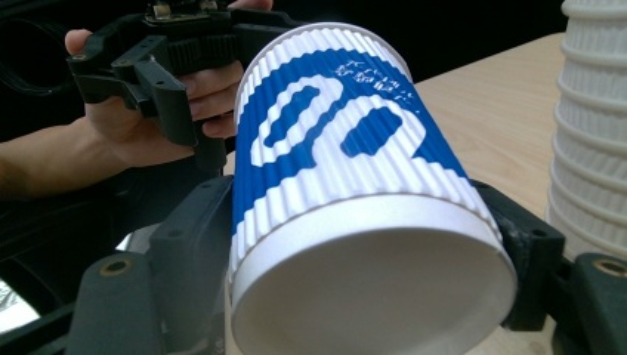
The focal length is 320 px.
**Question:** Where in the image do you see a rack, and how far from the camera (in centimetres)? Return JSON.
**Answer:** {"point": null, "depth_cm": null}

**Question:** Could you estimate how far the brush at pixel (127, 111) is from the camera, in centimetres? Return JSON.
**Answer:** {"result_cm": null}

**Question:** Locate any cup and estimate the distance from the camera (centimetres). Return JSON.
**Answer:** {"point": [348, 170], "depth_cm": 5.3}

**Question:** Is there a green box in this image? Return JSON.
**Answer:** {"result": false}

